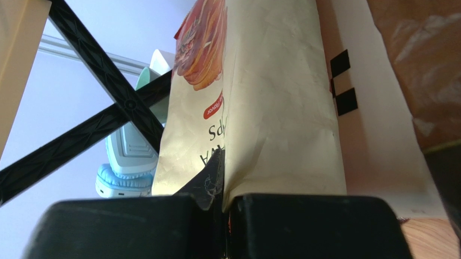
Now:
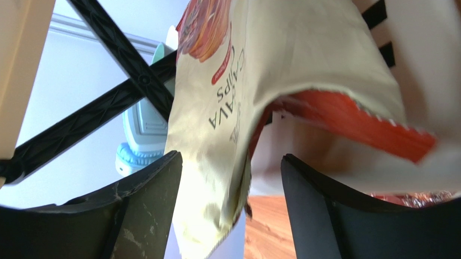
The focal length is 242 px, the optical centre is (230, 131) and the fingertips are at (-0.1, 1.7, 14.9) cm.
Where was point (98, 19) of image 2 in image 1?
[86, 45]
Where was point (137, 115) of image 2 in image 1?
[121, 137]
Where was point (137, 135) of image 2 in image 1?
[120, 157]
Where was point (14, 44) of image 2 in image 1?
[2, 70]
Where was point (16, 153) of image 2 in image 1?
out of view
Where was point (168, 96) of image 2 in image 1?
[154, 120]
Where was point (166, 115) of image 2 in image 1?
[152, 139]
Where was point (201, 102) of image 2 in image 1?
[192, 133]
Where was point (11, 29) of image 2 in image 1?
[0, 55]
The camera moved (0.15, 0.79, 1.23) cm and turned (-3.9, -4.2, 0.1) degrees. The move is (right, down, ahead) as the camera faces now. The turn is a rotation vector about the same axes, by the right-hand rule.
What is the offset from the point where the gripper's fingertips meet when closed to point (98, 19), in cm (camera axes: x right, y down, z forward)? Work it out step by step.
In image 1: (86, 45)
Lens distortion: small, but the parallax is too slight for a reliable depth
Depth by eye ≈ 26.4 cm
Right of the camera ≈ -14.6 cm
Down from the camera ≈ -12.5 cm
Offset = (right, down, depth) − fingertips = (-14.6, -12.5, 26.4) − (-0.1, 1.7, 14.9) = (-14.5, -14.2, 11.5) cm
Would the fingertips close on that exact spot? no
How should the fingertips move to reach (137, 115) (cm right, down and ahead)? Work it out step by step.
In image 1: (121, 137)
Lens distortion: small
Corrected for the turn = (121, 137) rotated by (3.9, 4.2, -0.1) degrees = (142, 121)
Shift in y = 121 − 115 = 6 px, too small to triangulate
Depth by eye ≈ 35.8 cm
Right of the camera = (x − centre x) × depth ÷ focal length = (137 − 230) × 35.8 ÷ 242 = -13.8 cm
Down from the camera = (y − centre y) × depth ÷ focal length = (115 − 131) × 35.8 ÷ 242 = -2.4 cm
Offset = (right, down, depth) − fingertips = (-13.8, -2.4, 35.8) − (-0.1, 1.7, 14.9) = (-13.7, -4.1, 20.9) cm
Would the fingertips close on that exact spot? no
